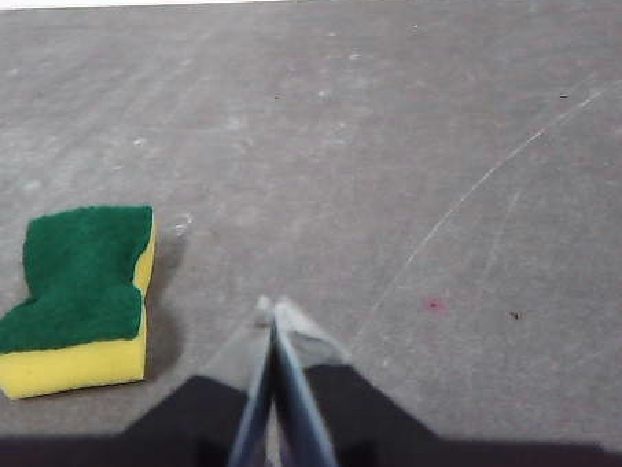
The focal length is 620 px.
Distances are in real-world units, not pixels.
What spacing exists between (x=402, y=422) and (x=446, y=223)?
28.1 cm

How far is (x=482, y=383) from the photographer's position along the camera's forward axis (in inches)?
10.55

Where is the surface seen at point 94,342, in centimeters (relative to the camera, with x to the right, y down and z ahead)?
(-9.0, 4.5, 25.6)

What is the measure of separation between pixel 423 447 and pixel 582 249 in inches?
11.93

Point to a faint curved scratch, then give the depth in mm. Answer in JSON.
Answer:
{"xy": [482, 180], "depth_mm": 391}

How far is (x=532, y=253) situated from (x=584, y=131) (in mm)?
146

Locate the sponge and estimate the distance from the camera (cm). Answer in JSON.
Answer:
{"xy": [81, 298], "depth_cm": 27.3}

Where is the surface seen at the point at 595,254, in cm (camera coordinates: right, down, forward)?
(14.5, 1.0, 32.9)

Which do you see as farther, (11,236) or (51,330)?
(11,236)

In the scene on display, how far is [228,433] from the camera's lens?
0.081 m

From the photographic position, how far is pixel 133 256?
1.016 ft

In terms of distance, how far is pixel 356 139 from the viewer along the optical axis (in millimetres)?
446

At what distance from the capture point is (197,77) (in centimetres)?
56.2

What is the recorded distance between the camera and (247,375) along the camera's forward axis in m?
0.097

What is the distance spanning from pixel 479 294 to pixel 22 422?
21.7 centimetres

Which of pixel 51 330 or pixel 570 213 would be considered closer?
pixel 51 330

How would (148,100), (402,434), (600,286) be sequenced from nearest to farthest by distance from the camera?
(402,434) → (600,286) → (148,100)

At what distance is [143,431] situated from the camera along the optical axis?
7.9 centimetres

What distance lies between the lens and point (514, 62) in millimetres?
536
